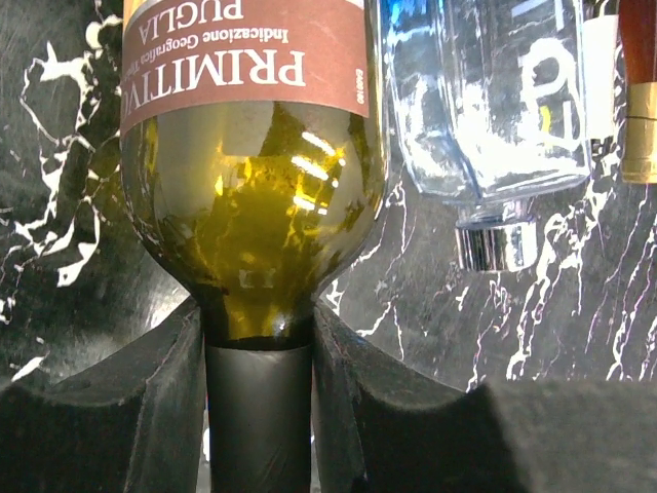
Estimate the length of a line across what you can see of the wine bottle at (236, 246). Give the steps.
True size ≈ 5.4 cm
Edges: (146, 246), (360, 246)
Size in pixels = 360 − 146 = 214 px
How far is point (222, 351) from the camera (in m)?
0.111
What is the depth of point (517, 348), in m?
0.323
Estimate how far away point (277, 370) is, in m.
0.109
